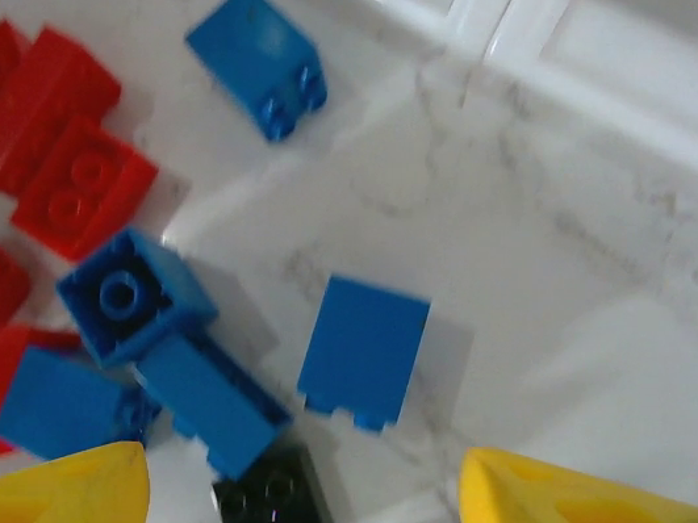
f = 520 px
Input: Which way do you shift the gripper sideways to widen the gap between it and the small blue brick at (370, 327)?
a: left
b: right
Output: a
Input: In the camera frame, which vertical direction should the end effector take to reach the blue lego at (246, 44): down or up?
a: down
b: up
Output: b
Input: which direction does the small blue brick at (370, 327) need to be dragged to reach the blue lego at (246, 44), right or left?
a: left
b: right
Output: a
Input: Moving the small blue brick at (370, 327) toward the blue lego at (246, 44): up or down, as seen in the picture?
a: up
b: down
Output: a
